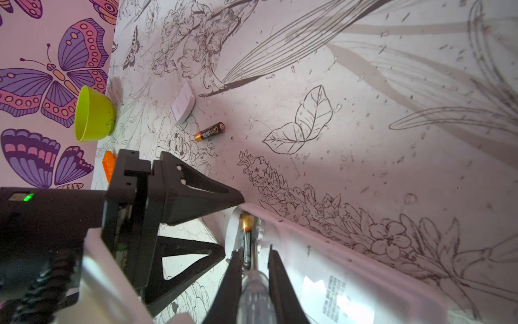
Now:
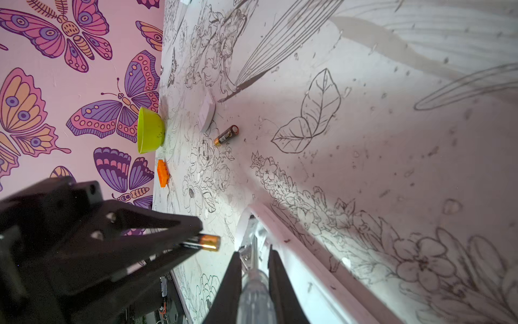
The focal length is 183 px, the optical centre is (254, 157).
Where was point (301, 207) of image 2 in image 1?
[291, 202]
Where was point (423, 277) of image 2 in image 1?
[390, 250]
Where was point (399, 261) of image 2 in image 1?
[373, 240]
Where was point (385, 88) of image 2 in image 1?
[368, 109]
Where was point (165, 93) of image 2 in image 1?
[118, 75]
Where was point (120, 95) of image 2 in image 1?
[50, 66]
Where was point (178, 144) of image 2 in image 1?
[137, 135]
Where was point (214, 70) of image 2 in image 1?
[195, 62]
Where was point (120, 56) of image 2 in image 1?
[54, 18]
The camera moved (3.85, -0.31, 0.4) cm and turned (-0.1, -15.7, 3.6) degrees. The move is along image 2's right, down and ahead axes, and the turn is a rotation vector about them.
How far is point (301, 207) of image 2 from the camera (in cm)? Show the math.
Match in image 1: (291, 202)
Lens distortion: small
Corrected for the turn = (291, 202) rotated by (0.1, 15.7, -3.6) degrees = (351, 202)
Shift in x = 351 - 301 = 50 px
Pixels from centre = 351 - 254 = 97 px
Depth = (focal length * move right - pixels from centre * move ahead) / shift = (183 * 3.85 - 97 * 0.4) / 50 = (704.55 - 38.8) / 50 = 665.75 / 50 = 13.3 cm
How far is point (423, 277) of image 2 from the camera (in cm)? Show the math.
Match in image 1: (390, 250)
Lens distortion: small, but non-square pixels can throw off triangulation
Depth: about 8.2 cm
